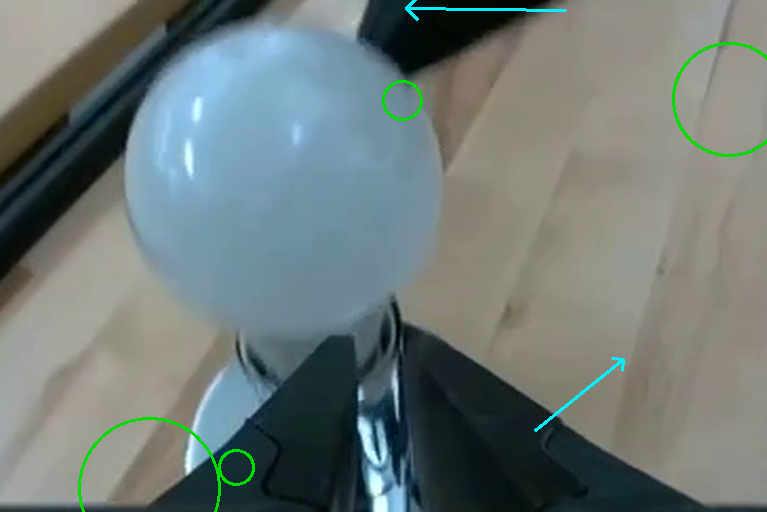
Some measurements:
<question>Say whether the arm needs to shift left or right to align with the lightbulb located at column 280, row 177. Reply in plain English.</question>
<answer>To line up with the lightbulb located at column 280, row 177, the gripper must shift left.</answer>
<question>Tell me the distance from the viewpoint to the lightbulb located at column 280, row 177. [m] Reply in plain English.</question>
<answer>The distance between the camera and the lightbulb located at column 280, row 177 comes out to 0.103 metres.</answer>
